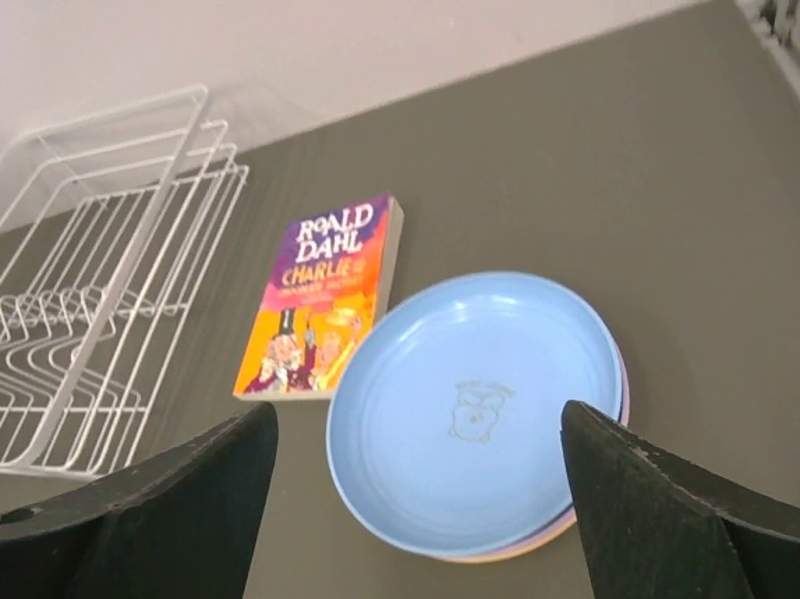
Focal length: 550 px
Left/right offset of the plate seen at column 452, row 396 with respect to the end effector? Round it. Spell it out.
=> Right by two centimetres.
